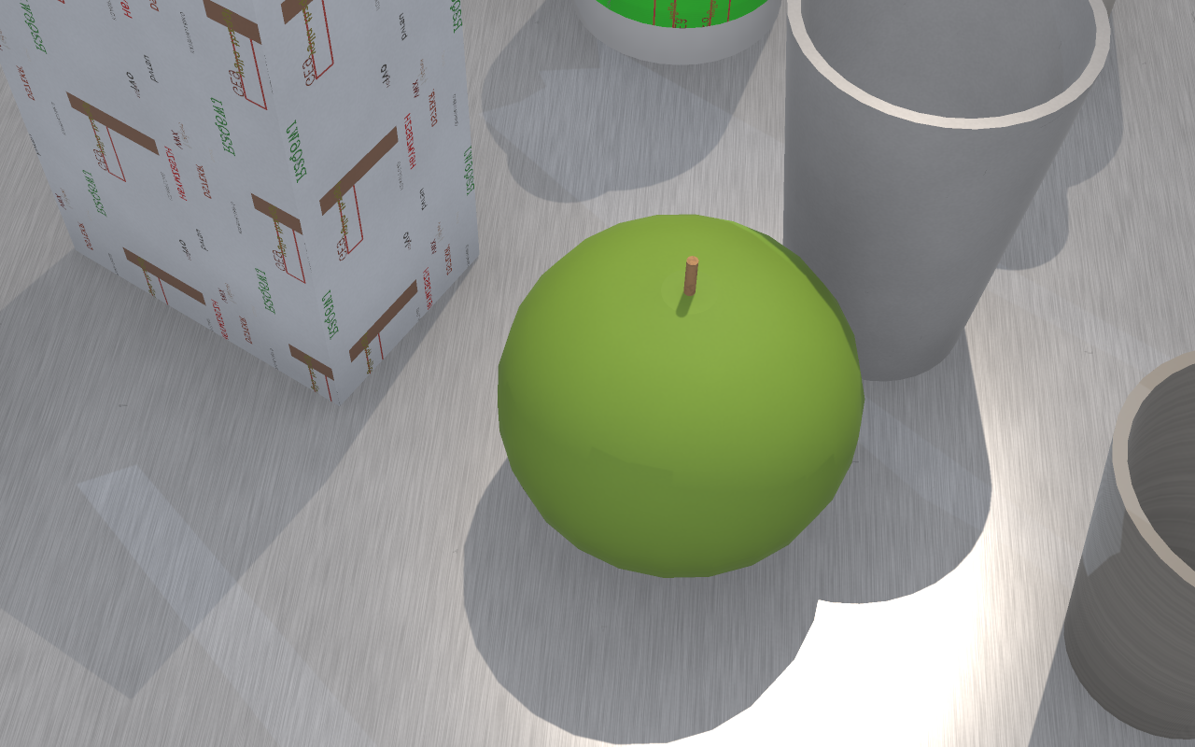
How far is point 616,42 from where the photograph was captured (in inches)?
18.95

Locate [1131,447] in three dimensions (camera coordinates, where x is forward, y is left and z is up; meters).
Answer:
(0.331, -0.113, -0.016)

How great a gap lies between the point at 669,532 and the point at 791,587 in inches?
2.30

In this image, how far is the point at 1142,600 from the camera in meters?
0.313

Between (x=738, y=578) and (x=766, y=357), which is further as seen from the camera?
(x=738, y=578)

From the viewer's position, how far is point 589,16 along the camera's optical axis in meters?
0.484

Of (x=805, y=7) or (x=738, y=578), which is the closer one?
(x=805, y=7)

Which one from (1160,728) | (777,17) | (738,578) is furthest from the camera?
(777,17)

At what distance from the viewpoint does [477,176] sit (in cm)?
45.3

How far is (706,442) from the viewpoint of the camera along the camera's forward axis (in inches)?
12.66

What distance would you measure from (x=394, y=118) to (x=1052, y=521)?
0.620 feet

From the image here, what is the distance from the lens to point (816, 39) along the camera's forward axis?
0.370m

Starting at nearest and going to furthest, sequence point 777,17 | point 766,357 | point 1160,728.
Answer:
point 766,357
point 1160,728
point 777,17

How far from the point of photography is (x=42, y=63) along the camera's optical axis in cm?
36.4

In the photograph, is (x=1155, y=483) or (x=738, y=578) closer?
(x=1155, y=483)

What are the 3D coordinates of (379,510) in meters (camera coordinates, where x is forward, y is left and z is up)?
(0.388, 0.054, -0.034)

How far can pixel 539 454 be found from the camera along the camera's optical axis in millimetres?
337

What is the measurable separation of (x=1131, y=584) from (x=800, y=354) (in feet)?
0.266

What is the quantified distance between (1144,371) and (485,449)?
0.578ft

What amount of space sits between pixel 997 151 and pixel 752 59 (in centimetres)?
16.6

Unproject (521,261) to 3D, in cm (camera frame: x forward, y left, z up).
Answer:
(43.5, 2.1, 3.1)

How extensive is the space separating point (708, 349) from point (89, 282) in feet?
0.638

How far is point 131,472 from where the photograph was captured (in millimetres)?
393
